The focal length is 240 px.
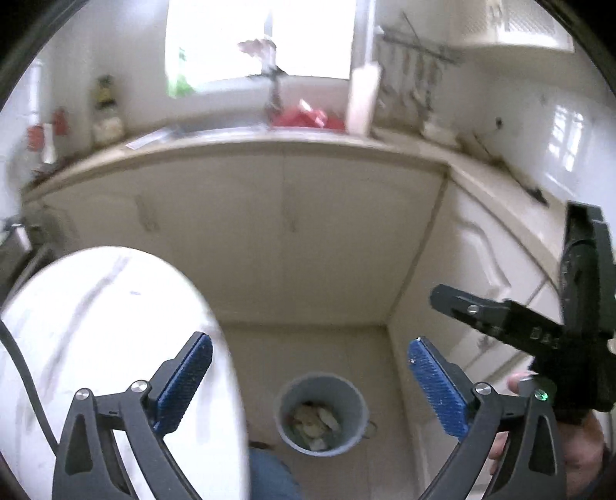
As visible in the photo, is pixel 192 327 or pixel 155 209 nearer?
pixel 192 327

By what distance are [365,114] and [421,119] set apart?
1.800 feet

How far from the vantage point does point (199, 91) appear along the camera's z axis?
2.901 ft

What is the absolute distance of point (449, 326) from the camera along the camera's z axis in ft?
2.04

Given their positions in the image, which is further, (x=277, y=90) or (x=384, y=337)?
(x=384, y=337)

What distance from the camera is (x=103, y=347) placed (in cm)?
19.8

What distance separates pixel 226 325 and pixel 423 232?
881mm

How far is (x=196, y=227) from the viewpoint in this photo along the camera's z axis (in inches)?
28.06

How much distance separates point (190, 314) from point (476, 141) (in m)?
1.46

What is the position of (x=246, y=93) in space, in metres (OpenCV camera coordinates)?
(-0.286, -0.814, 0.919)

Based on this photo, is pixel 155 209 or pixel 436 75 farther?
pixel 436 75

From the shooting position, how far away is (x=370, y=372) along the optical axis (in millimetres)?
947

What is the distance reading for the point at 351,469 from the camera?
26.20 inches

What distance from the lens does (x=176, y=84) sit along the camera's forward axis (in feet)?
2.74

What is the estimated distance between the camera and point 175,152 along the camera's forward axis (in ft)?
1.80

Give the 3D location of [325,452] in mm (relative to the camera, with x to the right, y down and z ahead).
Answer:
(48, 504, 553)

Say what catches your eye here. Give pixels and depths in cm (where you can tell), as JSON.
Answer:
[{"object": "round white marble table", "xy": [96, 326]}, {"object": "countertop", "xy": [269, 142], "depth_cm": 55.5}, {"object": "grey trash bin", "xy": [285, 404]}]

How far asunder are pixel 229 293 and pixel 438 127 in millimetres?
1133
